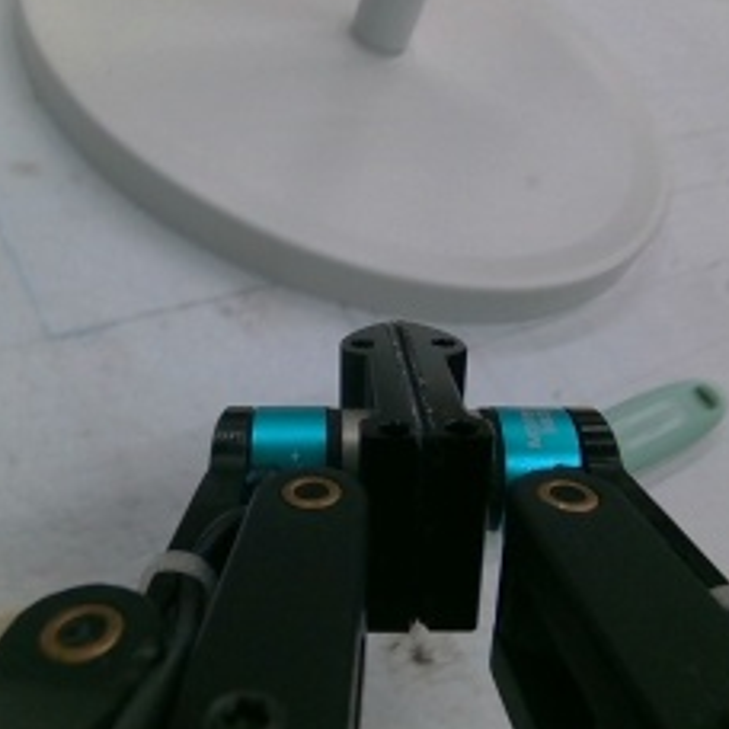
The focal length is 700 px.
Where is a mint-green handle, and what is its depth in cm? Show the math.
Pixel: (666, 417)
Edges: (657, 387), (681, 450)
Apparent size = √((681 - 657)² + (450 - 387)²) = 67 px
Physical size ≈ 1.6 cm
Distance = focal length × physical size / apparent size = 700 × 1.6 / 67 = 16.7 cm
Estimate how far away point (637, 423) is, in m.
0.163
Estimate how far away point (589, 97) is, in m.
0.242
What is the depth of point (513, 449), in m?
0.080
